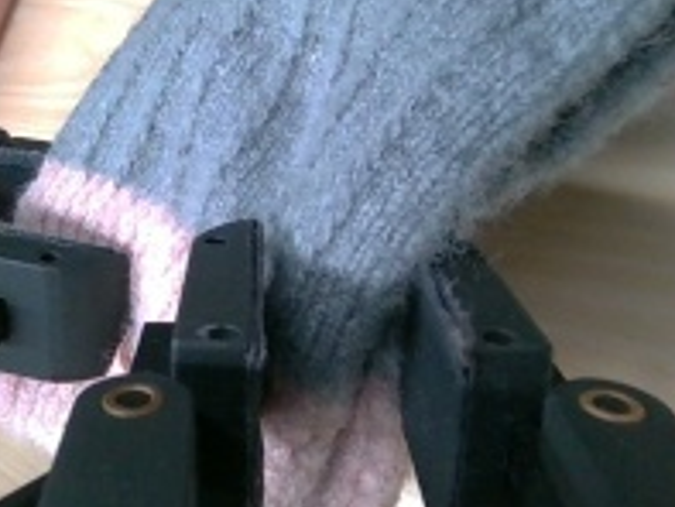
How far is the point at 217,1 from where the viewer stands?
0.372ft

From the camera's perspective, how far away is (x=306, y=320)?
9.5cm

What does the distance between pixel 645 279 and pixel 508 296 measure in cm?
8.5

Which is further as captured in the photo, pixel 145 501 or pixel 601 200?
pixel 601 200

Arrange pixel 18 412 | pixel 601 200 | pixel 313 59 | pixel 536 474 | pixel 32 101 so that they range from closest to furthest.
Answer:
pixel 536 474
pixel 313 59
pixel 18 412
pixel 601 200
pixel 32 101

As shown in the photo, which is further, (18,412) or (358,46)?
(18,412)

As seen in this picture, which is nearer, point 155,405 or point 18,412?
point 155,405

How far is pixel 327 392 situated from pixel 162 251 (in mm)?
34

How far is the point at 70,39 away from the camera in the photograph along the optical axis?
11.94 inches

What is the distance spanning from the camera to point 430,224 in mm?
89

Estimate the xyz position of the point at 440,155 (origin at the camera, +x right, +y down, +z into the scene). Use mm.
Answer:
(12, -11, 88)

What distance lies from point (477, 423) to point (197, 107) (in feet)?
0.20

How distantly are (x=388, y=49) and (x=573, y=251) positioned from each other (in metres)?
0.09

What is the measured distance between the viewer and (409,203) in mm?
89

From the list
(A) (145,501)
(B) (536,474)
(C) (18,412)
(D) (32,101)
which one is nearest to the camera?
(A) (145,501)

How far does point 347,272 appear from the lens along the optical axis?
0.09 metres

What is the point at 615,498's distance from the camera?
0.06 m

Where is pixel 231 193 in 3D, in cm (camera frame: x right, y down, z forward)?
(-1.5, -0.8, 10.2)

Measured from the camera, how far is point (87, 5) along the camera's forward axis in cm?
30.3

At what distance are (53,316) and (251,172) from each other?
44mm

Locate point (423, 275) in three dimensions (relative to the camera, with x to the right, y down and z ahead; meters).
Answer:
(0.010, 0.003, 0.089)

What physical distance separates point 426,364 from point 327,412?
1.6 cm

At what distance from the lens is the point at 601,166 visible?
0.548 feet
